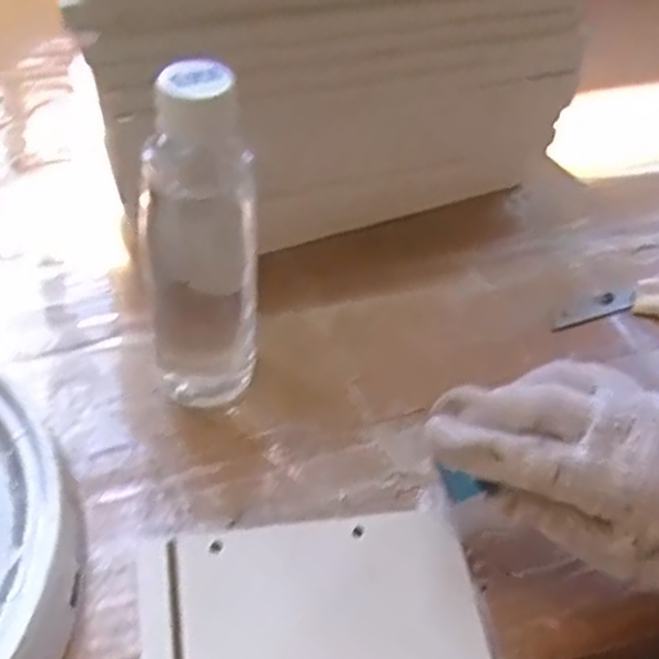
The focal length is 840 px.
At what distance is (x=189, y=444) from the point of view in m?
0.45

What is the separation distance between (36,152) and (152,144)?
1.078ft

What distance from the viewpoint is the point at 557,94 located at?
0.56 meters

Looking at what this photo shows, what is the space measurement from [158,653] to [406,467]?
157 millimetres

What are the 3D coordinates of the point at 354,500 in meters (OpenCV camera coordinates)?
(0.013, 0.086, 0.428)

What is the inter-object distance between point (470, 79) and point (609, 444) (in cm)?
28.6

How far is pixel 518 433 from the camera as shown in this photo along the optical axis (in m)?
0.36

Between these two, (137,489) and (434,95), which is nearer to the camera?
(137,489)

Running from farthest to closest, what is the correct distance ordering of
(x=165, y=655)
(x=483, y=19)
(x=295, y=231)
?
(x=295, y=231)
(x=483, y=19)
(x=165, y=655)

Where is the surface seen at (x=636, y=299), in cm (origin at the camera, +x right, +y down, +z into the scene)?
(20.1, -2.0, 55.1)

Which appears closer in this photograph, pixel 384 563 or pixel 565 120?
pixel 384 563

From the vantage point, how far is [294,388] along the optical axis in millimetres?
477

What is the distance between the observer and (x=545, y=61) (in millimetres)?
534

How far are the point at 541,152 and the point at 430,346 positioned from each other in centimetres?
19.4

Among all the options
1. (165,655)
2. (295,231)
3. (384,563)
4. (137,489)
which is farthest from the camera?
(295,231)

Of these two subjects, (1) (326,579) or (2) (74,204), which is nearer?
(1) (326,579)

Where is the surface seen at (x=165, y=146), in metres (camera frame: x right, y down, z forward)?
(-0.071, -0.079, 0.362)

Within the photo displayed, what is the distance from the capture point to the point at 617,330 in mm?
534

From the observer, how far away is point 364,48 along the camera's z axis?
50.8cm

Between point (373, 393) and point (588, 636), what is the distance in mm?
170

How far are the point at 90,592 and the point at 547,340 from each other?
0.31m

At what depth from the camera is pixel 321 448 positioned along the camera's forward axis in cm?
45.0

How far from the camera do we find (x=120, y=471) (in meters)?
0.43
